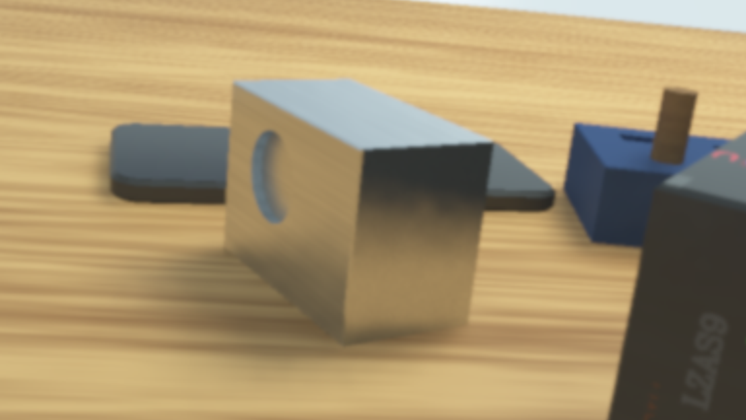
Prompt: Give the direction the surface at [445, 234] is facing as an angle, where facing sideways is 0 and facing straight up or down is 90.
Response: 0°

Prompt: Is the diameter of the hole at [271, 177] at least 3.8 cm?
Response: no

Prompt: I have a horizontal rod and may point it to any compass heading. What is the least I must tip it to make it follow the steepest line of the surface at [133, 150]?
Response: 0°

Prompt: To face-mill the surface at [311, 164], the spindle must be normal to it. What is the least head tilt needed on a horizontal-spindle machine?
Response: 0°

